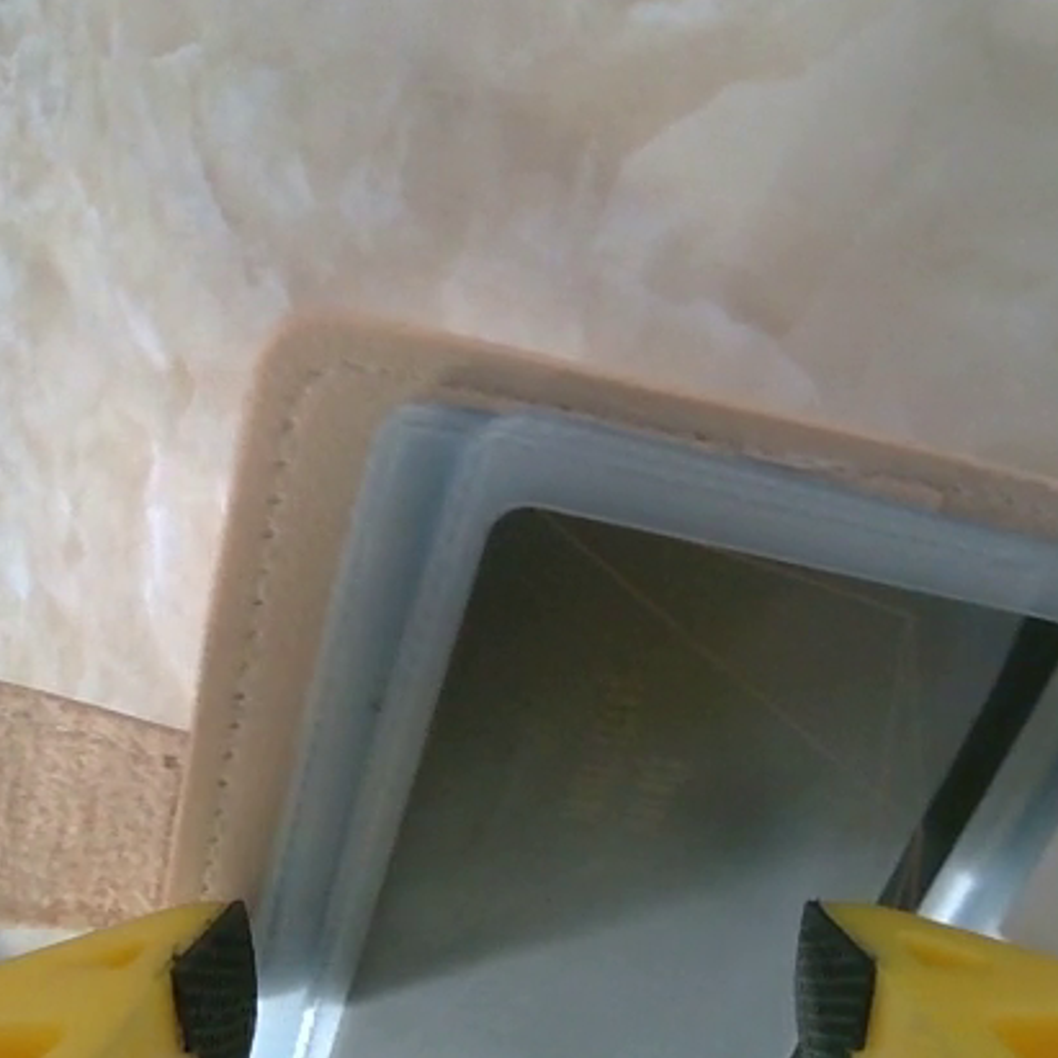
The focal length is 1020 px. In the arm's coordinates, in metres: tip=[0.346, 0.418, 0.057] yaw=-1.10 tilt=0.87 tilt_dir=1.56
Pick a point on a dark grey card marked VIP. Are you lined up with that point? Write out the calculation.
Dark grey card marked VIP: at (649, 819)
Where the gripper would land, going straight down: (584, 926)
Gap right in the image ≈ 0.005 m
Gap up in the image ≈ 0.011 m
Image right, in the arm's axes = (cos(yaw), sin(yaw)) = (cos(-1.10), sin(-1.10)) = (0.454, -0.891)
Image up, in the arm's axes = (-sin(yaw), cos(yaw)) = (0.891, 0.454)
Move = gap right × image right + gap up × image up = 0.005 × (0.454, -0.891) + 0.011 × (0.891, 0.454) = (0.012, 0.001) m
Target = tip + move = (0.346, 0.418) + (0.012, 0.001) = (0.358, 0.419) m
Length of the move = √(0.012² + 0.001²) = 0.012 m
Lined up (within 0.02 m)? 0.012 < 0.02, so yes
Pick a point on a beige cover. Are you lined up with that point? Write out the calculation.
Beige cover: at (248, 611)
Where the gripper would land, going straight down: (584, 926)
Gap right in the image ≈ -0.013 m
Gap up in the image ≈ 0.032 m
Image right, in the arm's axes = (cos(yaw), sin(yaw)) = (cos(-1.10), sin(-1.10)) = (0.454, -0.891)
Image up, in the arm's axes = (-sin(yaw), cos(yaw)) = (0.891, 0.454)
Move = gap right × image right + gap up × image up = -0.013 × (0.454, -0.891) + 0.032 × (0.891, 0.454) = (0.023, 0.026) m
Target = tip + move = (0.346, 0.418) + (0.023, 0.026) = (0.369, 0.444) m
Length of the move = √(0.023² + 0.026²) = 0.035 m
Lined up (within 0.02 m)? 0.035 ≥ 0.02, so no
